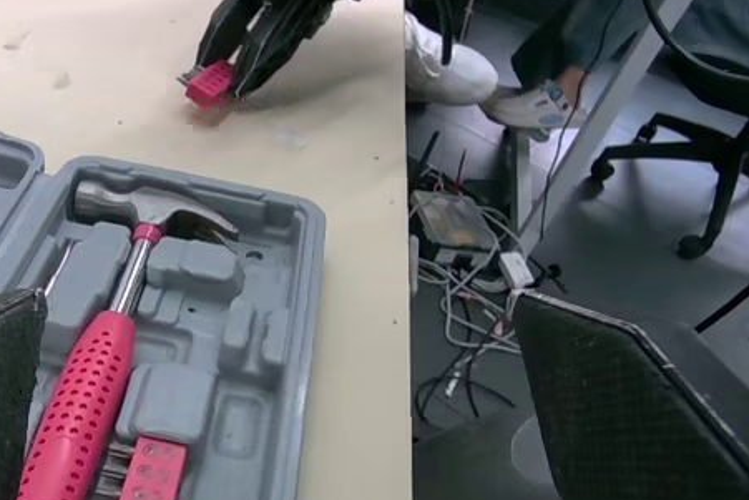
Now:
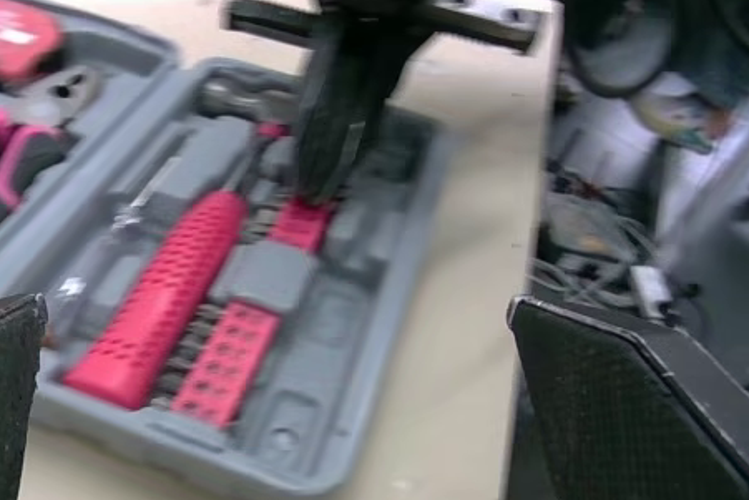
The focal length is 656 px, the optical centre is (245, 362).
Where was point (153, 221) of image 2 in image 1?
[45, 354]
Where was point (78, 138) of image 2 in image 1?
out of view
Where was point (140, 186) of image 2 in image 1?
hidden
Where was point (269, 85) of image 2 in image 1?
[140, 181]
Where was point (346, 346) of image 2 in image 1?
[257, 462]
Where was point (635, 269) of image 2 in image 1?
[503, 256]
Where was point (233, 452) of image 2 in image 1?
out of view
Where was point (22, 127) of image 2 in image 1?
out of view
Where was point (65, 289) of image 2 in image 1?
out of view
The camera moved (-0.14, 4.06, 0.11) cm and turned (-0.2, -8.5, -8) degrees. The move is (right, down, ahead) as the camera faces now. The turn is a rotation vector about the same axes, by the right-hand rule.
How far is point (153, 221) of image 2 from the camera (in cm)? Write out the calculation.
Same point in image 1: (45, 354)
Lens distortion: small
Without the rotation = (45, 354) rotated by (0.2, 8.5, 8) degrees = (150, 332)
Disparity in y = 332 - 221 = 111 px
Pixels from centre = 332 - 362 = -30 px
Depth = (focal length * move down - pixels from centre * move ahead) / disparity = (656 * 4.06 - (-30) * 0.11) / 111 = (2663.36 - (-3.3)) / 111 = 2666.66 / 111 = 24.0 cm
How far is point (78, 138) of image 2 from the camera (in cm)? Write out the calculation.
Same point in image 1: out of view, so can't triangulate
Depth ~ 25.9 cm
